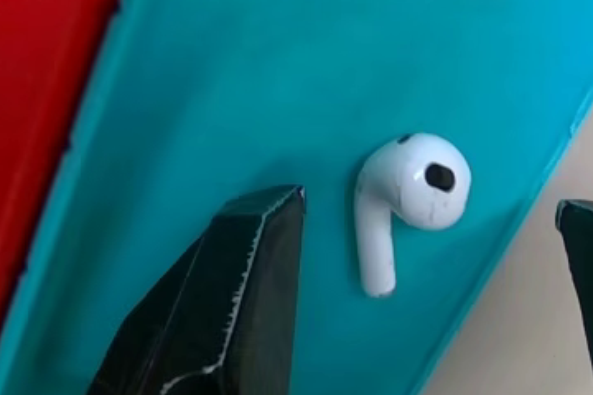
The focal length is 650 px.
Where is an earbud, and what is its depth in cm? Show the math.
Position in the image: (417, 176)
Opposite edges: (358, 249), (452, 145)
Size in the image = √((452 - 358)² + (249 - 145)²) = 140 px
Real size ≈ 2.3 cm
Depth = focal length · real size / size in the image = 650 · 2.3 / 140 = 10.7 cm
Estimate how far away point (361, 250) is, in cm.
11.0
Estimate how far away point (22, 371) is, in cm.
9.1
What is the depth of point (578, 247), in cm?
10.3
